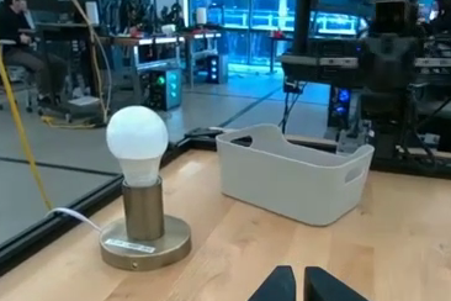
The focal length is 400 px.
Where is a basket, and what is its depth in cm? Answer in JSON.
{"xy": [302, 181], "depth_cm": 48.6}
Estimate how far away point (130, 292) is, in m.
0.377
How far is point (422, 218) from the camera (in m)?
0.550
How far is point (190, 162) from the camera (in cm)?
72.9
